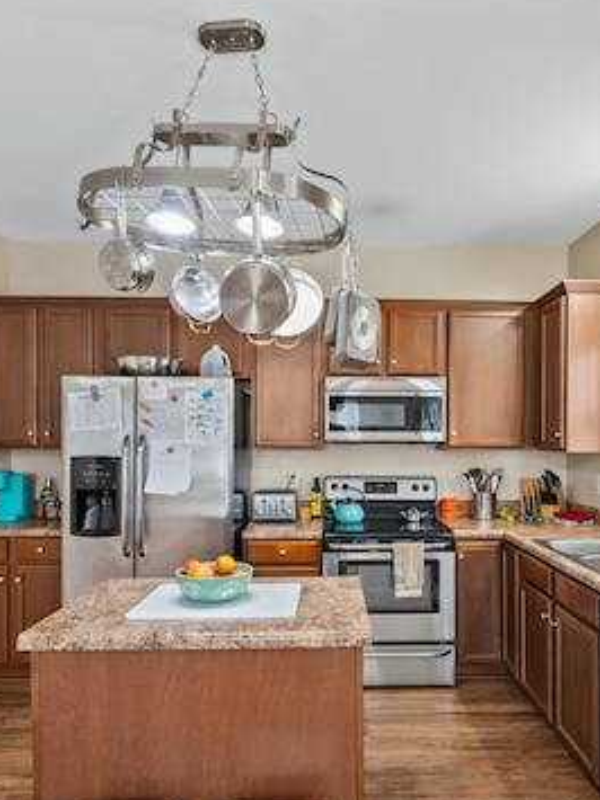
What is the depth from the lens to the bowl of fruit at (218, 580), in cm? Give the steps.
Opposite edges: (176, 583), (252, 571)
True span across the view ≈ 23.5 cm
Span in pixels = √((252 − 176)² + (583 − 571)²) = 77 px
Focal length ≈ 630 px
Depth = focal length × true span / span in pixels = 630 × 23.5 / 77 = 192.3 cm
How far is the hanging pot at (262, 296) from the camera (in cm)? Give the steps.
Opposite edges: (258, 255), (258, 337)
True span across the view ≈ 23.0 cm
Span in pixels = 337 − 255 = 82 px
Depth = focal length × true span / span in pixels = 630 × 23.0 / 82 = 176.7 cm
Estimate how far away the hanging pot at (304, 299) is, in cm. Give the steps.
Opposite edges: (301, 269), (284, 338)
True span across the view ≈ 25.5 cm
Span in pixels = √((301 − 284)² + (338 − 269)²) = 71 px
Depth = focal length × true span / span in pixels = 630 × 25.5 / 71 = 226.3 cm
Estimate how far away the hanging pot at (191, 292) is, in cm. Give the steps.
Opposite edges: (195, 256), (195, 327)
True span across the view ≈ 24.3 cm
Span in pixels = 327 − 256 = 71 px
Depth = focal length × true span / span in pixels = 630 × 24.3 / 71 = 215.6 cm
